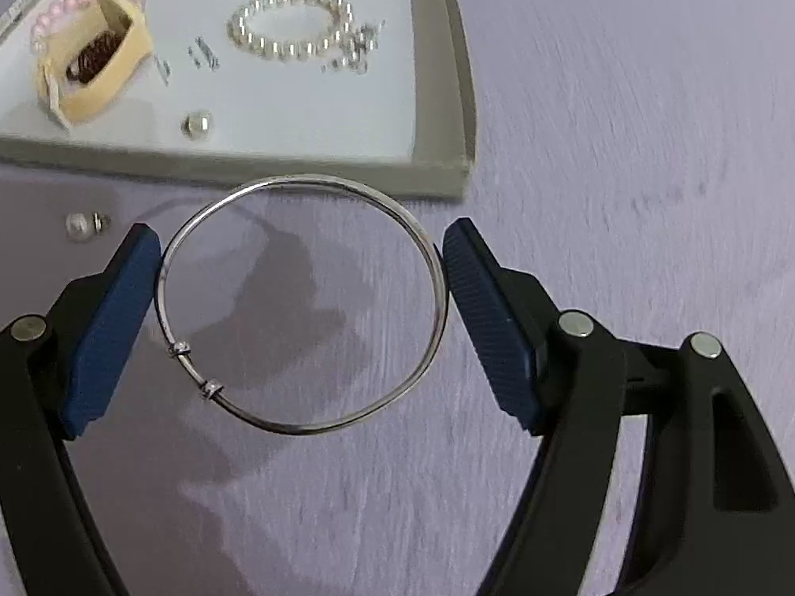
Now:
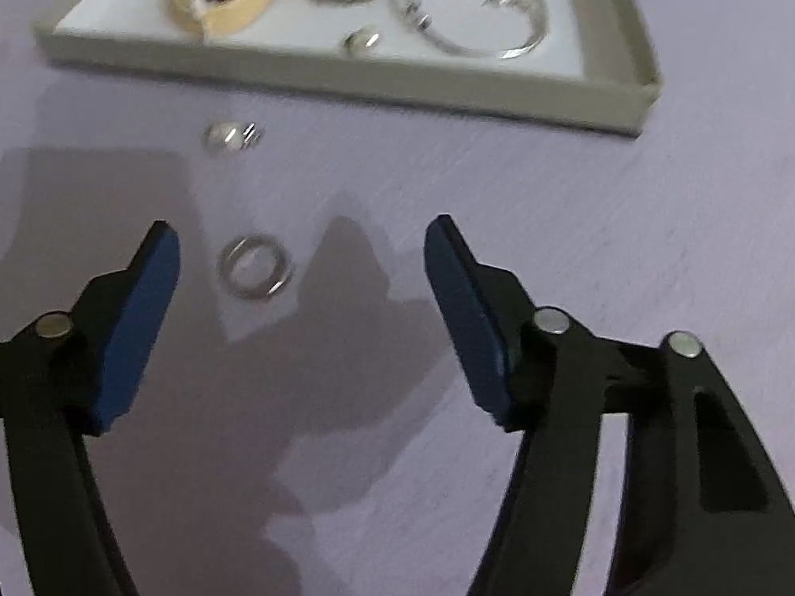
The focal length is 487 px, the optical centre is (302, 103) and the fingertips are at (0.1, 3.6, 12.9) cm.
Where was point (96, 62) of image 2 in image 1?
out of view
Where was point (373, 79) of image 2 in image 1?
[207, 163]
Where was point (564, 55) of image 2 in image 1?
[397, 118]
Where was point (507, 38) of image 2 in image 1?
[340, 105]
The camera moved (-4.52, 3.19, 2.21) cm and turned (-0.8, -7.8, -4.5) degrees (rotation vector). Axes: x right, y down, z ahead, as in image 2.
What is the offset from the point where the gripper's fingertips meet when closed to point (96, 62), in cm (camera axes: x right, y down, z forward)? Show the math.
Match in image 1: out of view, so can't triangulate
Depth ≈ 22.9 cm
Right of the camera ≈ -10.4 cm
Down from the camera ≈ -2.1 cm
From the fingertips = (right, down, depth) − fingertips = (-10.4, -2.1, 22.9) − (0.1, 3.6, 12.9) = (-10.5, -5.7, 10.0) cm
Between the fingers? no
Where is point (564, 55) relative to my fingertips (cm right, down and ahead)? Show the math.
Match in image 1: (397, 118)
Lens distortion: too large to triangulate
Depth ≈ 20.4 cm
Right of the camera ≈ 12.3 cm
Down from the camera ≈ -2.3 cm
From the fingertips = (right, down, depth) − fingertips = (12.3, -2.3, 20.4) − (0.1, 3.6, 12.9) = (12.2, -5.9, 7.5) cm
Between the fingers? no
